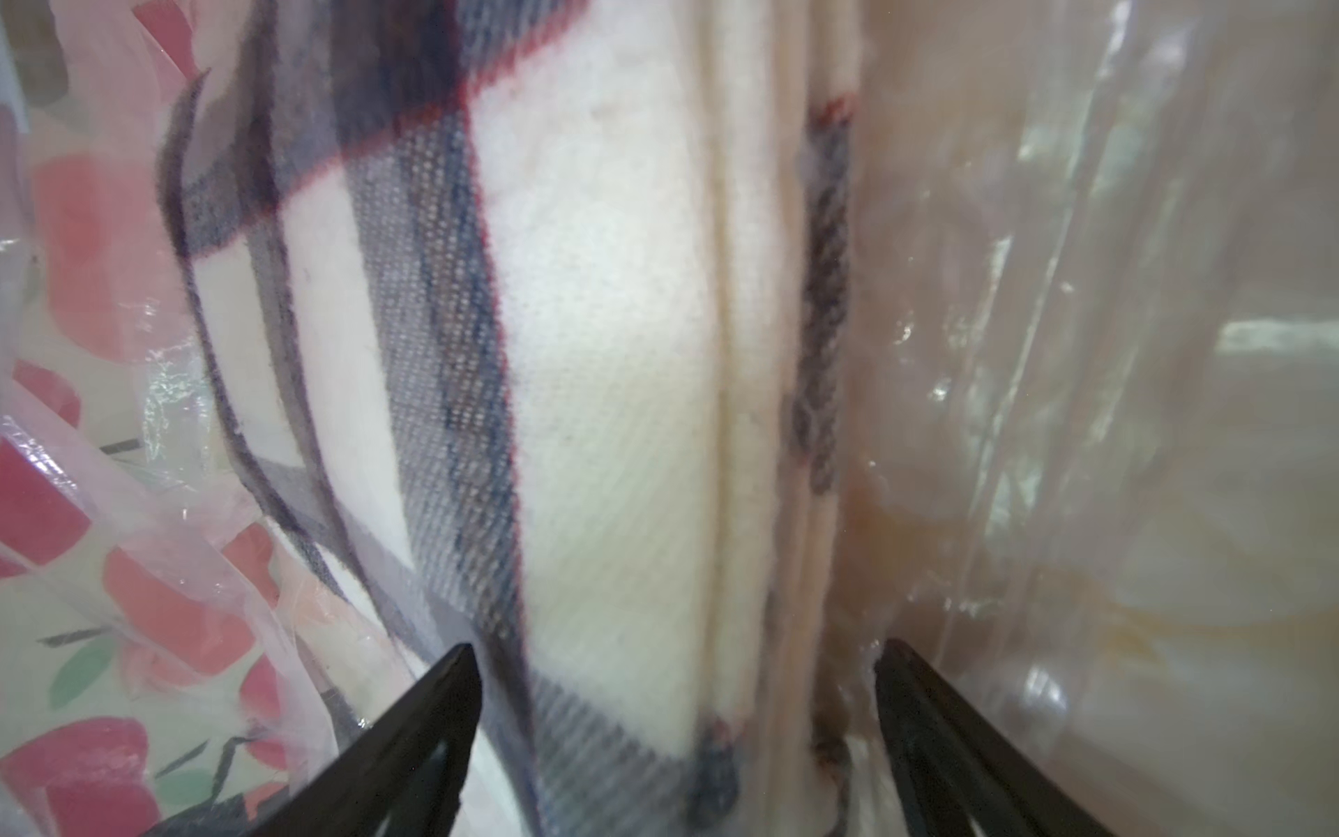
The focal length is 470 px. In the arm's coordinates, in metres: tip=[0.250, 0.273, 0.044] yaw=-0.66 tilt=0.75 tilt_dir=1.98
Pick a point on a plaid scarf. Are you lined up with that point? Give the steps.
Plaid scarf: at (504, 213)
Going straight down, the gripper lands at: (673, 675)
Offset right in the picture ≈ -0.007 m
Offset up in the picture ≈ 0.079 m
Picture right, in the arm's axes = (cos(yaw), sin(yaw)) = (cos(-0.66), sin(-0.66)) = (0.790, -0.613)
Picture up, in the arm's axes = (-sin(yaw), cos(yaw)) = (0.613, 0.790)
Move = offset right × picture right + offset up × picture up = -0.007 × (0.790, -0.613) + 0.079 × (0.613, 0.790) = (0.043, 0.067) m
Goal = tip + move = (0.250, 0.273) + (0.043, 0.067) = (0.293, 0.340) m
Length of the move = √(0.043² + 0.067²) = 0.080 m
Lined up (within 0.02 m)? 0.080 ≥ 0.02, so no
